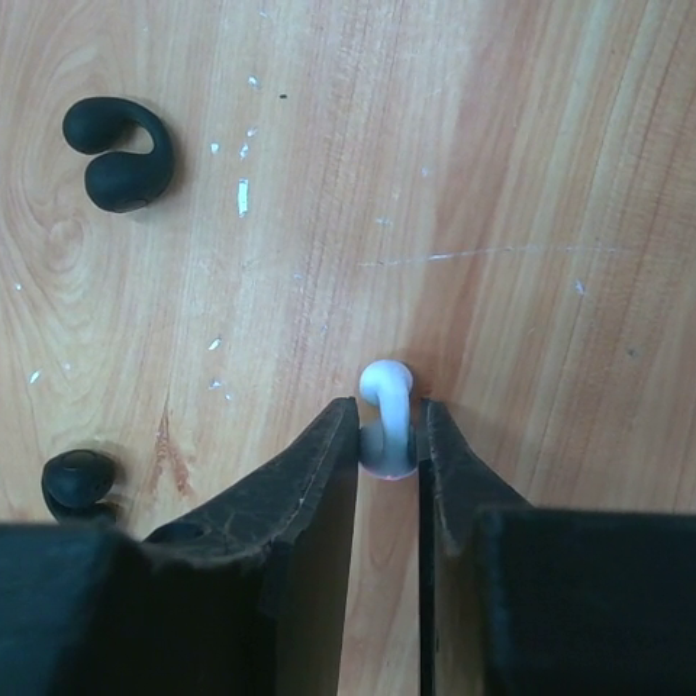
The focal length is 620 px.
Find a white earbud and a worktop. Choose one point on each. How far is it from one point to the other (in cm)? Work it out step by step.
White earbud: pixel (384, 389), depth ≈ 15.1 cm
Worktop: pixel (695, 218), depth ≈ 13.9 cm
Gap across the image ≈ 8.0 cm
Depth gap = 15.1 − 13.9 = 1.2 cm
Total distance = √(gap across the image² + depth gap²) = √(8.0² + 1.2²) = 8.1 cm
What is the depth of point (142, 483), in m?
0.173
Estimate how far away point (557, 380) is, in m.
0.151
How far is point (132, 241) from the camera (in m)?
0.158
